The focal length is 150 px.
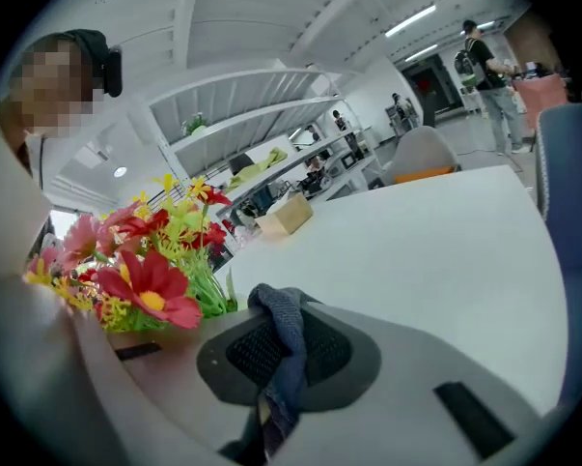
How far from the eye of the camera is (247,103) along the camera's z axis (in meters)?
1.25

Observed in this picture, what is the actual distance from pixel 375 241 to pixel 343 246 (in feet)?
0.18

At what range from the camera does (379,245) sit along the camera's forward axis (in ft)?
0.61

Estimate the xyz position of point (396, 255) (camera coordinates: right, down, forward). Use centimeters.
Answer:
(12.7, 2.8, 15.3)

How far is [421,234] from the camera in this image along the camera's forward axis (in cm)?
14.9

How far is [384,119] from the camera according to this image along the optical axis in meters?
3.54

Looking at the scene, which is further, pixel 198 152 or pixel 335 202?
pixel 198 152

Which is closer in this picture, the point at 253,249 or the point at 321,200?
the point at 253,249

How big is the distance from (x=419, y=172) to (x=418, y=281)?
894 millimetres

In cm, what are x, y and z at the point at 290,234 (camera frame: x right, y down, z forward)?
(-0.3, 0.4, 42.3)

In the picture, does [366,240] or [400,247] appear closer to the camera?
[400,247]

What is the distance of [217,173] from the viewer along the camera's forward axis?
21.382 ft

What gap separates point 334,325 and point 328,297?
0.321 feet

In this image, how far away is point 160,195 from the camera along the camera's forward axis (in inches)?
204.49

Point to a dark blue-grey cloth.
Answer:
[291, 358]

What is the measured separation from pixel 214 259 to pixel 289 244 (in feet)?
10.50

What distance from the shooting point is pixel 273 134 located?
1496 millimetres

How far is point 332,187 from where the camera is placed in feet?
4.05
